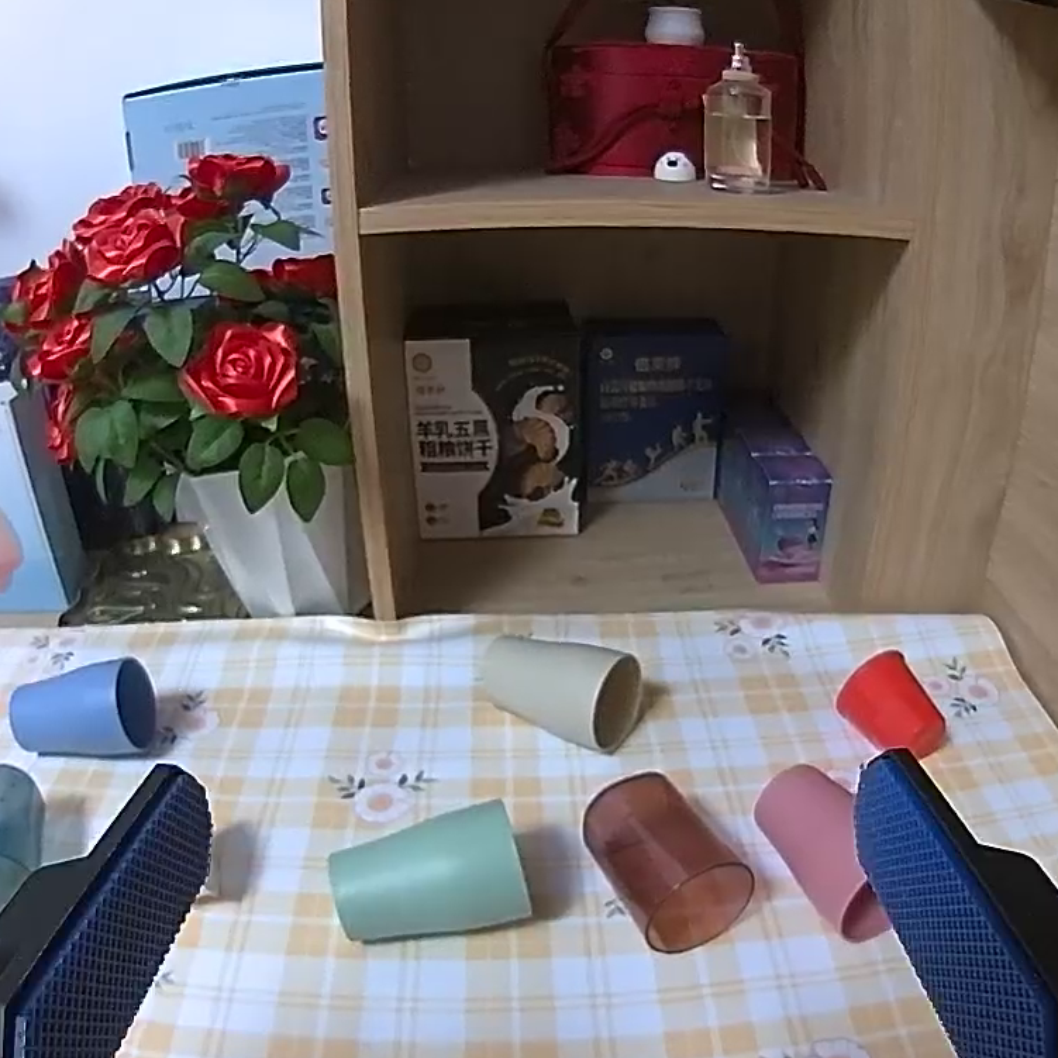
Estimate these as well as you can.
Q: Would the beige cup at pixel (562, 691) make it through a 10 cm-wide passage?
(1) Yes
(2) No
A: 1
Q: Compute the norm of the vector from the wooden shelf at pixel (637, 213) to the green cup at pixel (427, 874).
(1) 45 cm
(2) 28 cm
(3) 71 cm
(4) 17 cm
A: 1
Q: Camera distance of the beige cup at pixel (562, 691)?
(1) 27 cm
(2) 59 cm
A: 2
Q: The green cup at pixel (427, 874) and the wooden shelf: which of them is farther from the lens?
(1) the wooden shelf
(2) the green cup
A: 1
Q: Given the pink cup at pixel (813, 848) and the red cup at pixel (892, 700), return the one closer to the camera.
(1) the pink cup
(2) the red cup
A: 1
